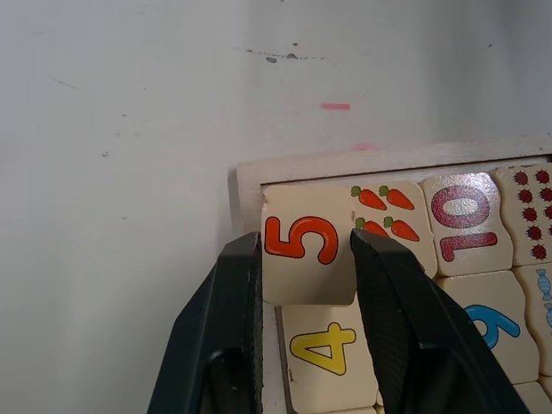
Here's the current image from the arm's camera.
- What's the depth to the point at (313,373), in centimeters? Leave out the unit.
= 11.3
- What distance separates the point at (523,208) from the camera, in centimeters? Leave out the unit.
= 12.7
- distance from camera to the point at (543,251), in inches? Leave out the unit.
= 4.9
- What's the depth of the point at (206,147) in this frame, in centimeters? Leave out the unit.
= 13.2
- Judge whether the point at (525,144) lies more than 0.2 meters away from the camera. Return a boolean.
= False
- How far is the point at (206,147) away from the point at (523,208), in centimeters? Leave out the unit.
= 11.9
